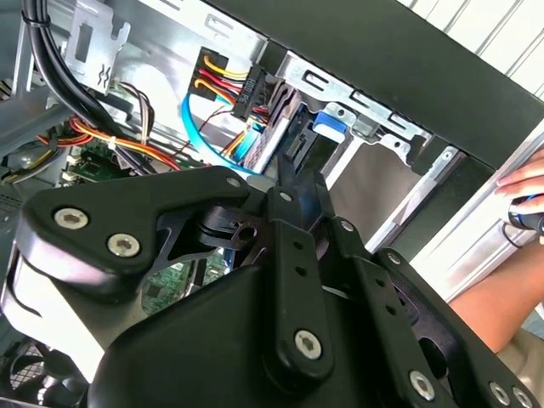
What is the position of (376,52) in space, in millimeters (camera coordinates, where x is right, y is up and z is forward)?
(44, 63, 140)

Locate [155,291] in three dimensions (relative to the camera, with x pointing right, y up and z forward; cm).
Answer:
(-14.8, -11.4, 42.6)

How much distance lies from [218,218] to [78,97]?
6.37 inches

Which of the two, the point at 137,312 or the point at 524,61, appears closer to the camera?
the point at 137,312

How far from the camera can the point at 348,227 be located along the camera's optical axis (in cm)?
12.7

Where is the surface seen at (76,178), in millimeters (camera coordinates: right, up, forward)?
(-191, 24, 327)

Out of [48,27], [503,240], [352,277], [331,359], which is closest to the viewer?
[331,359]

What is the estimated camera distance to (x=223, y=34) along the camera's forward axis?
14.0cm

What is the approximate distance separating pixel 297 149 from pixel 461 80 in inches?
3.24

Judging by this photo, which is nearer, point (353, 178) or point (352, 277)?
point (352, 277)

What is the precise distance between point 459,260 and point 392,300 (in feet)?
1.314

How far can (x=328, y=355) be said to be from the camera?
0.065 meters

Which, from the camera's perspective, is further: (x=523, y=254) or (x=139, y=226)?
(x=523, y=254)

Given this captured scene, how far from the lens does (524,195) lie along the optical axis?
1.150 feet

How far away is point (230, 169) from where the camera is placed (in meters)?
0.119

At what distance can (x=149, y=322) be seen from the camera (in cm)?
6.4

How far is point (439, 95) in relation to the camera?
149 mm

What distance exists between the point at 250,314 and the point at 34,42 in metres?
0.185

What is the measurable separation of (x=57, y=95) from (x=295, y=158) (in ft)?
0.485

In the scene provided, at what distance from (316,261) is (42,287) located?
6.4 centimetres

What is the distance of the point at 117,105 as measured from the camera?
315mm

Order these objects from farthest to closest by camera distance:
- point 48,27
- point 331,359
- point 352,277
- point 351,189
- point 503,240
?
point 503,240 > point 351,189 > point 48,27 > point 352,277 > point 331,359

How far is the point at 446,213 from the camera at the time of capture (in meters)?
0.181
